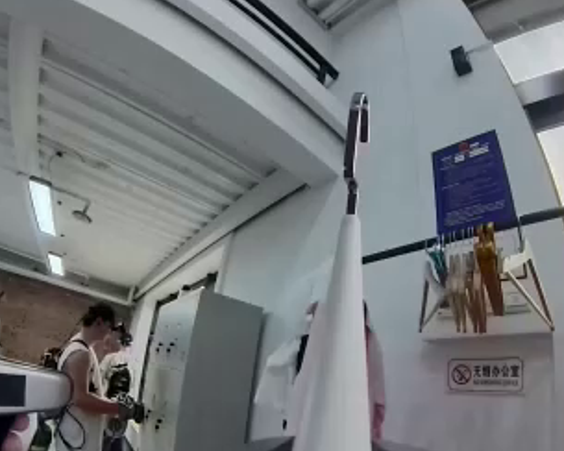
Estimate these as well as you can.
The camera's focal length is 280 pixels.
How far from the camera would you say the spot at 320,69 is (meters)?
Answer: ~2.59 m
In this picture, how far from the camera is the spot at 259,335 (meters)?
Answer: ~1.64 m
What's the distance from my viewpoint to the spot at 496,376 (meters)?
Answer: ~0.60 m
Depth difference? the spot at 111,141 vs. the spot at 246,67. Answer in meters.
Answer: ~0.71 m
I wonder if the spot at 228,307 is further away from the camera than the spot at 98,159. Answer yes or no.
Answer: no
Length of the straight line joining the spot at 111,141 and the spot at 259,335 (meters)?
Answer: ~1.98 m
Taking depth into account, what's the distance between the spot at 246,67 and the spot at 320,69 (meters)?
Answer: ~1.33 m
